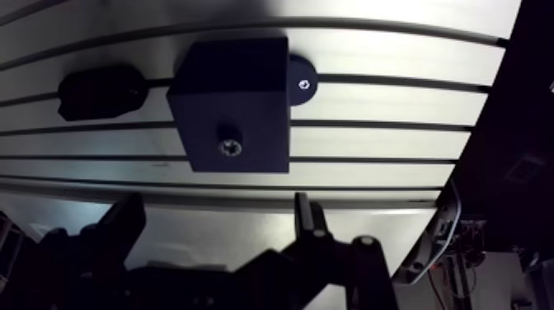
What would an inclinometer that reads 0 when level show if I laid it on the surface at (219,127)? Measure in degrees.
2
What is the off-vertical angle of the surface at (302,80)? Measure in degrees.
72
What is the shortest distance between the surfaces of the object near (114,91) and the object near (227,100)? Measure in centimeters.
6
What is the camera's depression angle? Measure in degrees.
42
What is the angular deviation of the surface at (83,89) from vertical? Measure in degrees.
53
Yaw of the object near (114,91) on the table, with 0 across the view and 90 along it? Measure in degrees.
3
